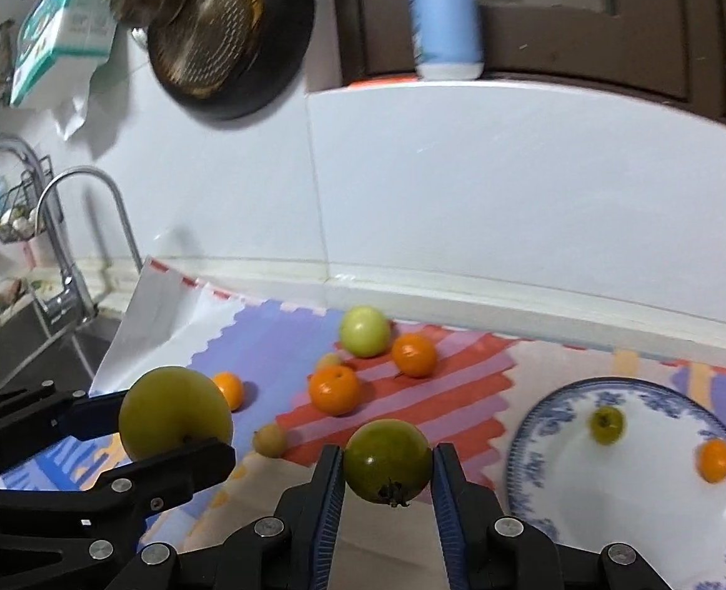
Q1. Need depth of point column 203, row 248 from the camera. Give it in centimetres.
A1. 49.6 centimetres

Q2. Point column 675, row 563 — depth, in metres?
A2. 0.132 metres

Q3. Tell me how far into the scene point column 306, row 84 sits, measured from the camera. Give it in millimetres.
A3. 333 millimetres

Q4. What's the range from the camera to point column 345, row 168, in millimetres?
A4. 360 millimetres

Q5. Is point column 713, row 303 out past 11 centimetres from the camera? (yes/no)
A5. yes

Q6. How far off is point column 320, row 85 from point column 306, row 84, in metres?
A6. 0.024 metres

